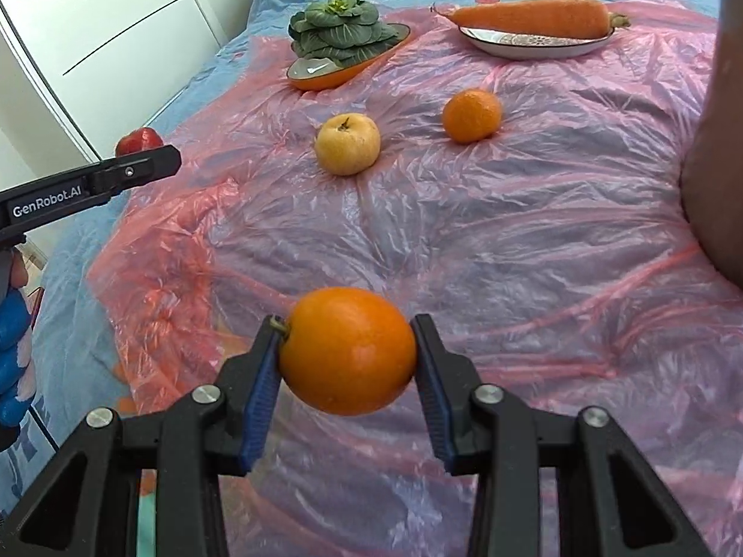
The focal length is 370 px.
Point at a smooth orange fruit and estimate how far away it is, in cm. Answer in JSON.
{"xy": [348, 352], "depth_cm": 9.2}
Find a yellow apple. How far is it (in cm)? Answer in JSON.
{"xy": [348, 140], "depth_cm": 27.5}
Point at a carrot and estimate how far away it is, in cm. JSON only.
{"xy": [578, 18], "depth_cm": 28.4}
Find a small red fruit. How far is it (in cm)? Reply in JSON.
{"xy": [145, 138], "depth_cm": 18.9}
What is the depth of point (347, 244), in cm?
23.4
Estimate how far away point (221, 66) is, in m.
0.724
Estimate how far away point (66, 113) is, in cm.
75.8
